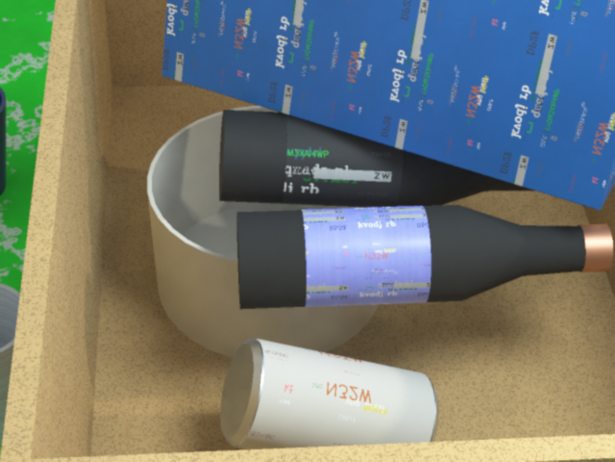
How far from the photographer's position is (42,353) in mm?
637

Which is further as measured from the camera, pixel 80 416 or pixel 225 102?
pixel 225 102

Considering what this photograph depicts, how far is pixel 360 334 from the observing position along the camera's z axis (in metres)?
0.94

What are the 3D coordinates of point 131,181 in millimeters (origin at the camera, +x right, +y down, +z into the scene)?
(-140, -39, 1062)

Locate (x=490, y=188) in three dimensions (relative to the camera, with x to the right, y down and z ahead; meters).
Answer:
(0.122, -0.028, 0.889)

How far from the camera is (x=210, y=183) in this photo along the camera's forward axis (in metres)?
1.01

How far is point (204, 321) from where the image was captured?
35.95 inches

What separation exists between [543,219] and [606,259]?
213mm

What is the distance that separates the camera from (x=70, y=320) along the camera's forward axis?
30.09 inches

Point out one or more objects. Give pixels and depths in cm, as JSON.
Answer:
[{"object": "can", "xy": [322, 400], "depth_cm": 79.1}]

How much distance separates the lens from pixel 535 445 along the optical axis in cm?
59.8

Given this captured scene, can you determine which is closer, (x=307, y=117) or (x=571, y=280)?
(x=307, y=117)

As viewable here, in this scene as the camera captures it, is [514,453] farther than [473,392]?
No

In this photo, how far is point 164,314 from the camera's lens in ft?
3.13

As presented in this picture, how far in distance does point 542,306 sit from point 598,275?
5.7 cm

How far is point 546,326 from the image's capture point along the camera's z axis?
37.58 inches

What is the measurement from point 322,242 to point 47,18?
54.0cm

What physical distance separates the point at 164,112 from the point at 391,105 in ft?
1.15
